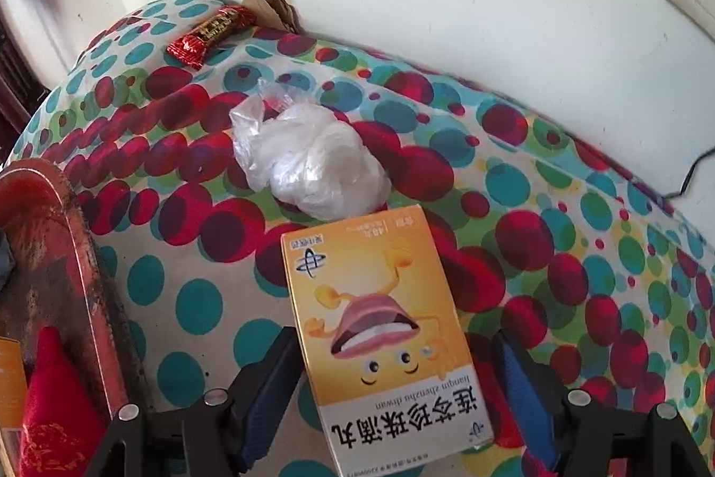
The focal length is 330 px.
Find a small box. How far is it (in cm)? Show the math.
Position in the image: (389, 364)
Edge pixels: (305, 363), (458, 319)
Size in pixels = √((458 - 305)² + (363 - 319)²) = 159 px
Actual size ≈ 4.9 cm
Distance = focal length · actual size / size in pixels = 330 · 4.9 / 159 = 10.2 cm
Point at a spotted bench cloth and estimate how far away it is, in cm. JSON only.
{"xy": [557, 248], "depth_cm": 14.9}
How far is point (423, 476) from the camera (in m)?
0.10
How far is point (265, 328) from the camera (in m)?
0.12
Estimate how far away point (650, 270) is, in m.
0.15
